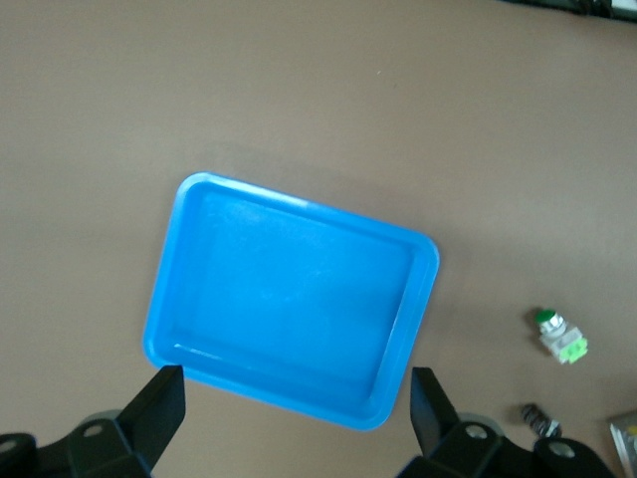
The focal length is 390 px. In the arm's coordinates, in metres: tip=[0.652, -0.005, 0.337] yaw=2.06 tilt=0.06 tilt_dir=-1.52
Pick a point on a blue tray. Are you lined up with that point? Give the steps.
Blue tray: pixel (289, 303)
Spot straight below the gripper: (328, 274)
Error right in the image ≈ -0.052 m
Error up in the image ≈ -0.038 m
Image right, in the arm's axes = (cos(yaw), sin(yaw)) = (cos(2.06), sin(2.06)) = (-0.470, 0.883)
Image up, in the arm's axes = (-sin(yaw), cos(yaw)) = (-0.883, -0.470)
Move = error right × image right + error up × image up = -0.052 × (-0.470, 0.883) + (-0.038) × (-0.883, -0.470) = (0.058, -0.028) m
Target = tip + move = (0.652, -0.005) + (0.058, -0.028) = (0.710, -0.033) m
Length of the move = √(0.058² + (-0.028)²) = 0.064 m
Lined up (within 0.02 m)? 0.064 ≥ 0.02, so no
